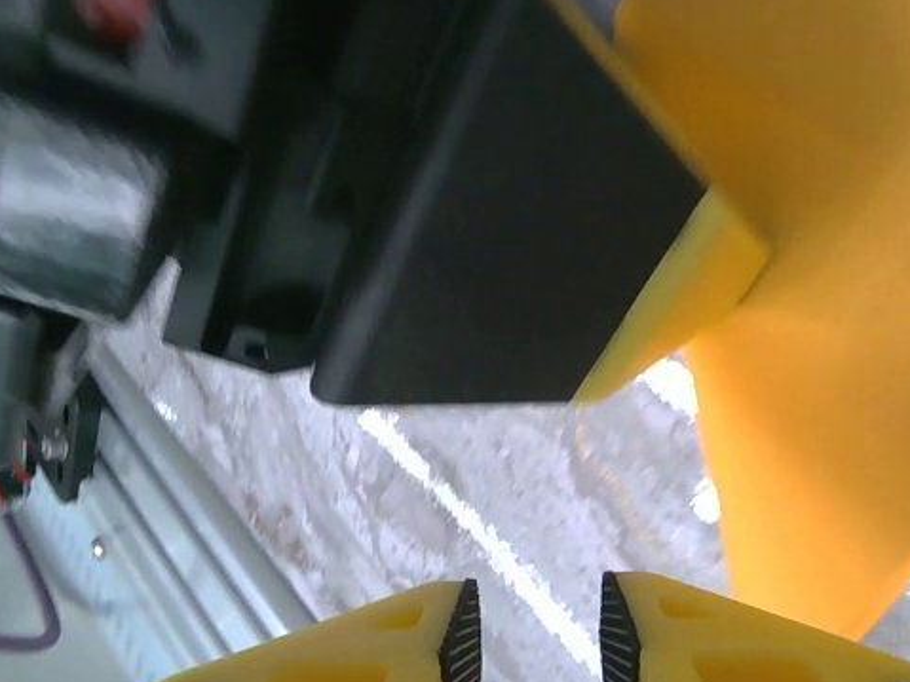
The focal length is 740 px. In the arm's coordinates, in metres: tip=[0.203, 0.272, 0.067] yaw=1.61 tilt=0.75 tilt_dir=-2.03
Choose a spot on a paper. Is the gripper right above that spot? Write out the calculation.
Paper: at (891, 253)
Going straight down, the gripper lands at: (731, 493)
Error right in the picture ≈ 0.027 m
Error up in the picture ≈ 0.043 m
Picture right, in the arm's axes = (cos(yaw), sin(yaw)) = (cos(1.61), sin(1.61)) = (-0.039, 0.999)
Picture up, in the arm's axes = (-sin(yaw), cos(yaw)) = (-0.999, -0.039)
Move = error right × picture right + error up × picture up = 0.027 × (-0.039, 0.999) + 0.043 × (-0.999, -0.039) = (-0.044, 0.025) m
Target = tip + move = (0.203, 0.272) + (-0.044, 0.025) = (0.159, 0.297) m
Distance to move = √((-0.044)² + 0.025²) = 0.051 m
Lined up (within 0.02 m)? 0.051 ≥ 0.02, so no
